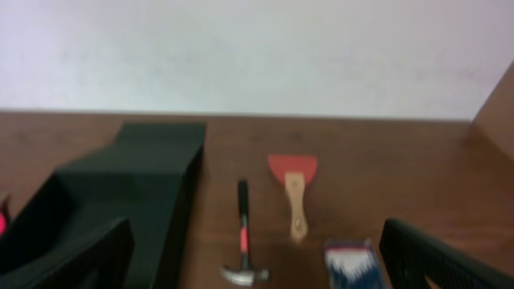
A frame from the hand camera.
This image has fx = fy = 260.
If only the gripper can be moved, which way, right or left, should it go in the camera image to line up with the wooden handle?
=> right
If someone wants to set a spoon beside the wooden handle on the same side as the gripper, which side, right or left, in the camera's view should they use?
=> left
